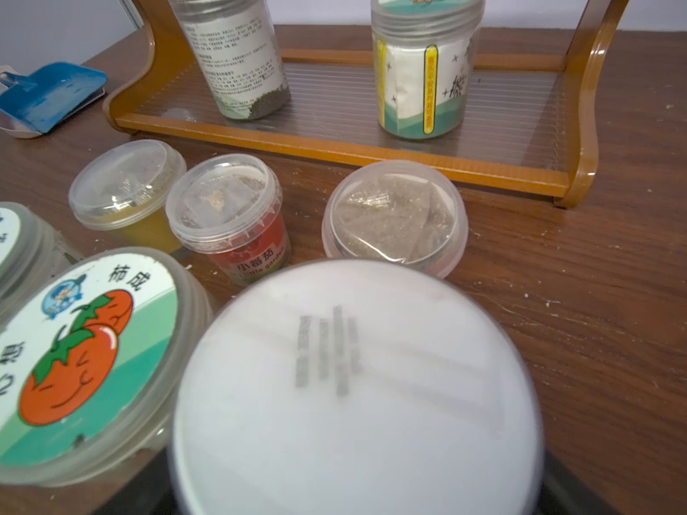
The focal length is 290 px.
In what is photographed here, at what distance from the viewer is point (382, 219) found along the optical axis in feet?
0.528

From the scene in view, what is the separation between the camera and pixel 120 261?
0.439 ft

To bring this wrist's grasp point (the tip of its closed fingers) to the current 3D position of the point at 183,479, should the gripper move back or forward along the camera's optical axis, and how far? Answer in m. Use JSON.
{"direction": "back", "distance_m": 0.038}

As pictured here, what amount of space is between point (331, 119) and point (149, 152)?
0.188 meters

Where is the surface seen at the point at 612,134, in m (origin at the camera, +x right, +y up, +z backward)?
(0.247, 0.105, -0.268)

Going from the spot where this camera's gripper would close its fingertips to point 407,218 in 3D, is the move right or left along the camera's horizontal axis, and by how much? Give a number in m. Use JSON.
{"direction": "right", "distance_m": 0.036}

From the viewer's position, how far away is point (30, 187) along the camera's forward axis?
1.121 ft

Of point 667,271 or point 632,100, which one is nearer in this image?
point 667,271

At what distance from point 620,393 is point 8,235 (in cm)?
33.6

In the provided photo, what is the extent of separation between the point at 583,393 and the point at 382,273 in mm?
149

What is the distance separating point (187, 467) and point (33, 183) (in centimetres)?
46.6

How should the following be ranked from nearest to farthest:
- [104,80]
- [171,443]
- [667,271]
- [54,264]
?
[171,443]
[54,264]
[667,271]
[104,80]

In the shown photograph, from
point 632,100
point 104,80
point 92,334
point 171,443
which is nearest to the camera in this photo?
point 171,443

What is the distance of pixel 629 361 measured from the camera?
16.3cm

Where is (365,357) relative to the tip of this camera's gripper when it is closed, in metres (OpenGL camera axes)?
(0.006, 0.028, 0.022)

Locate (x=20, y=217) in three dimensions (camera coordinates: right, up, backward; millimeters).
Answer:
(-181, 21, -160)

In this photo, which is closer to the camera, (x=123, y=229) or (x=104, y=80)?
(x=123, y=229)

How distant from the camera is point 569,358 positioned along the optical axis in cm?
16.7

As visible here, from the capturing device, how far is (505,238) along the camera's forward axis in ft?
0.712

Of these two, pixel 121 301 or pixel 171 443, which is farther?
pixel 121 301

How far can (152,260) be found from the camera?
0.132 metres

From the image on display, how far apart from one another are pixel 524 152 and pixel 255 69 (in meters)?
0.268

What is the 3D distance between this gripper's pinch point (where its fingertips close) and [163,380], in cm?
6.4

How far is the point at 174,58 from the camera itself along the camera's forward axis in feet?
1.325

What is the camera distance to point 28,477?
0.085 metres

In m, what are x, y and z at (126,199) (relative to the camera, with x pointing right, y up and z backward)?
(-0.155, 0.039, -0.205)

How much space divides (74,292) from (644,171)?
15.38 inches
